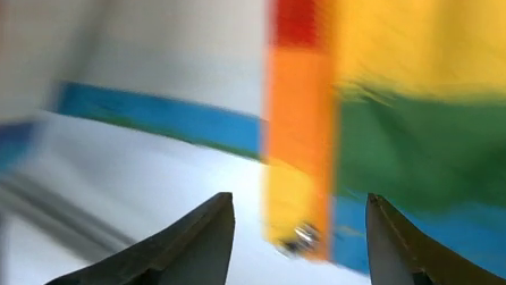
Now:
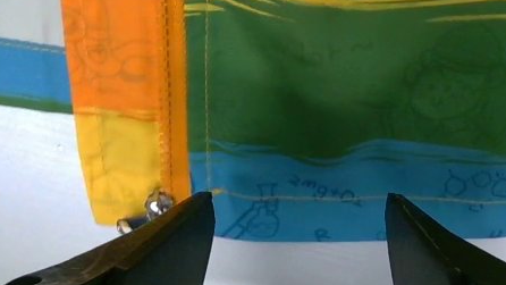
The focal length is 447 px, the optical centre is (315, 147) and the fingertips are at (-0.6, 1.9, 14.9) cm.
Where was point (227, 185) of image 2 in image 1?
[351, 224]
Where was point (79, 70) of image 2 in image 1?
[272, 136]
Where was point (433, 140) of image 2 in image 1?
out of view
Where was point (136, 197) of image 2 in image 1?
[289, 223]
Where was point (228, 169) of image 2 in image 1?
[353, 211]
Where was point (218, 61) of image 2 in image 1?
[354, 135]
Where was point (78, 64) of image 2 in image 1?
[272, 131]
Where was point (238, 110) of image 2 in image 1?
[365, 170]
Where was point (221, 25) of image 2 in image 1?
[358, 111]
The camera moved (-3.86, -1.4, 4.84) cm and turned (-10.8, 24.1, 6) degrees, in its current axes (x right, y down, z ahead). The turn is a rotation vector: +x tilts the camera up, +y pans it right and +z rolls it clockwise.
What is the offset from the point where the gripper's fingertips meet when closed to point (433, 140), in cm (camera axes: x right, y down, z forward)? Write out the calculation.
In image 1: out of view, so can't triangulate
Depth ≈ 15.6 cm
Right of the camera = (x - centre x) · depth / focal length = (433 - 315) · 15.6 / 447 = 4.1 cm
Down from the camera = (y - centre y) · depth / focal length = (140 - 147) · 15.6 / 447 = -0.2 cm
Offset = (right, down, depth) - fingertips = (4.1, -0.2, 15.6) - (-0.6, 1.9, 14.9) = (4.7, -2.1, 0.7) cm
Would the fingertips close on that exact spot? no
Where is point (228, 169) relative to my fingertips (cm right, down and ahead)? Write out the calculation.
In image 1: (353, 211)
Lens distortion: small
Corrected for the turn = (353, 211) rotated by (10.8, -24.1, -6) degrees = (162, 132)
Shift in x = 162 - 228 = -66 px
Pixels from centre = 162 - 315 = -153 px
Depth = (focal length · move right - pixels from centre · move ahead) / shift = (447 · (-3.86) - (-153) · 4.84) / (-66) = (-1725.42 - (-740.52)) / (-66) = -984.9 / (-66) = 14.9 cm
Right of the camera = (x - centre x) · depth / focal length = (228 - 315) · 14.9 / 447 = -2.9 cm
Down from the camera = (y - centre y) · depth / focal length = (169 - 147) · 14.9 / 447 = 0.7 cm
Offset = (right, down, depth) - fingertips = (-2.9, 0.7, 14.9) - (-0.6, 1.9, 14.9) = (-2.3, -1.2, 0.0) cm
Would the fingertips close on that exact spot? maybe
